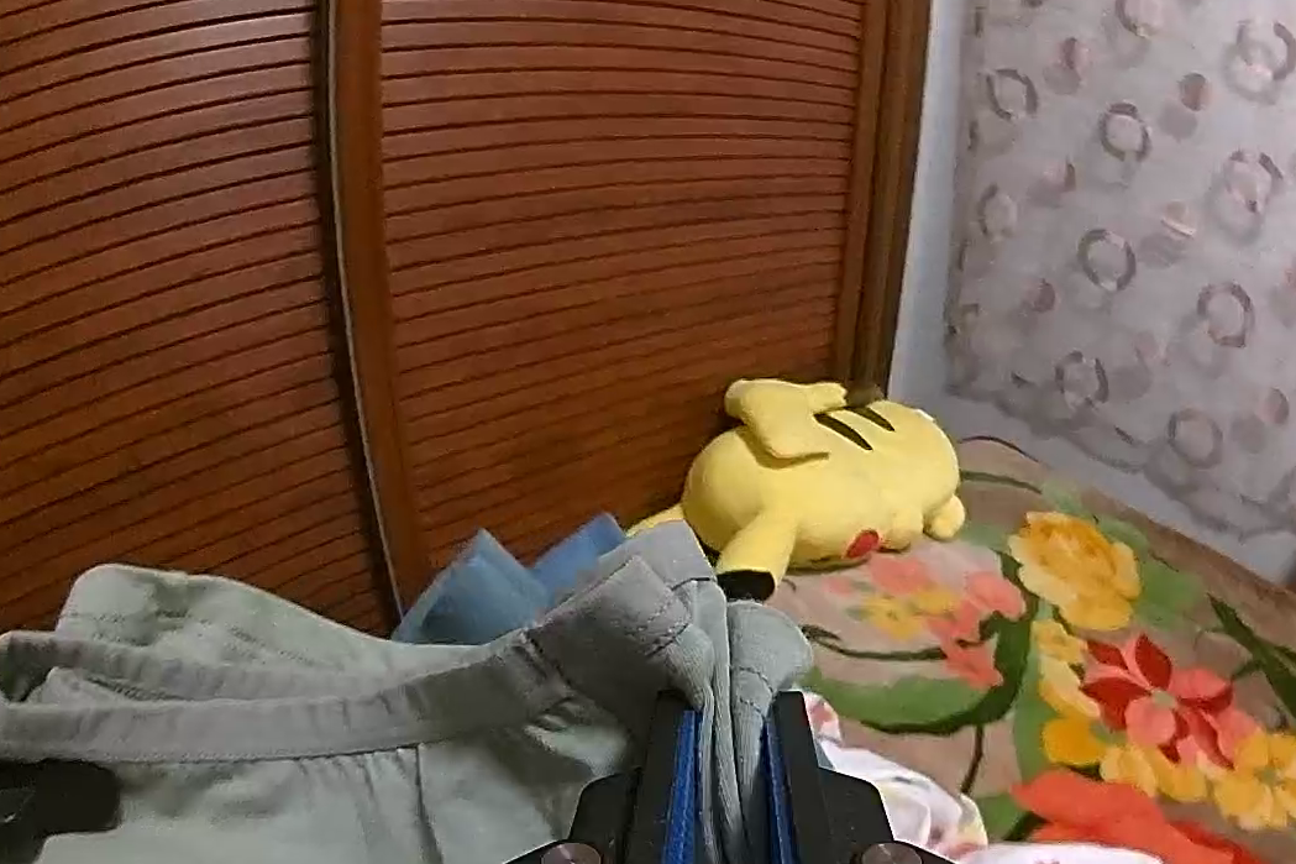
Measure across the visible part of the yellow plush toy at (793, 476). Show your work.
True size ≈ 23.2 cm
Opposite edges: (761, 380), (824, 566)
Apparent size = √((824 - 761)² + (566 - 380)²) = 196 px
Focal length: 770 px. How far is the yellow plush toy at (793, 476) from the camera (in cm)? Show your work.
Distance = focal length · true size / apparent size = 770 · 23.2 / 196 = 91.1 cm
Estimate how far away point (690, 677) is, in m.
0.111
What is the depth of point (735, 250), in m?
0.871
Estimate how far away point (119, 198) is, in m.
0.426
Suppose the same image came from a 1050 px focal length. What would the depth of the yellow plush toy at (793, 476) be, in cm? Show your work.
Distance = focal length · true size / apparent size = 1050 · 23.2 / 196 = 124.3 cm
